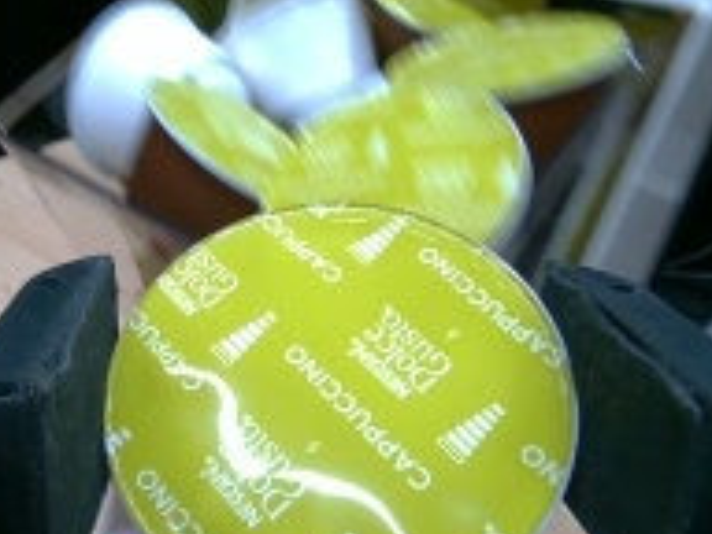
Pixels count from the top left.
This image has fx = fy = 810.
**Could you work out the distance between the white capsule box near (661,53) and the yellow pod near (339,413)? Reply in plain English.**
Looks like 15.1 cm.

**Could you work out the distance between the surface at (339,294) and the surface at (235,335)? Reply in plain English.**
Looks like 1.3 cm.

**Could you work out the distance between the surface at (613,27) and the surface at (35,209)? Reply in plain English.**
Looks like 46.4 cm.

